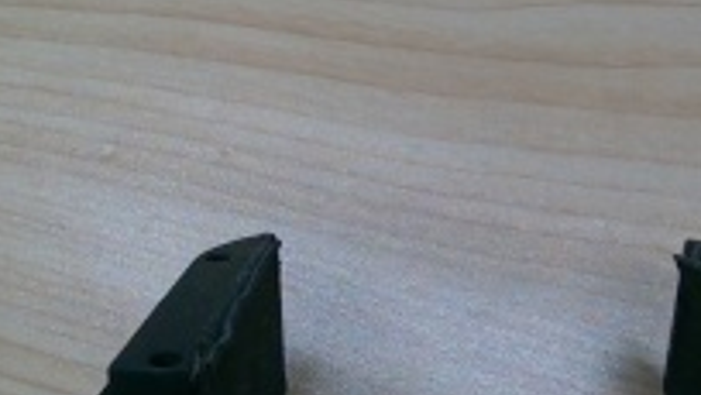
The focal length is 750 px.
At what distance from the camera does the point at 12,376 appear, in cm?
Estimated at 11.2 centimetres.
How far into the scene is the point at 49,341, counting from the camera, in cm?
Somewhere near 11.5 centimetres.
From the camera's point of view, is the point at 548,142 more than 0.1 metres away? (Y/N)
Y
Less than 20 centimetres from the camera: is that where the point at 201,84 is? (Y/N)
Y
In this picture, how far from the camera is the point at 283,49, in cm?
Approximately 14.6 centimetres.
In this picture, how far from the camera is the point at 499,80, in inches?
Somewhere near 5.5 inches.
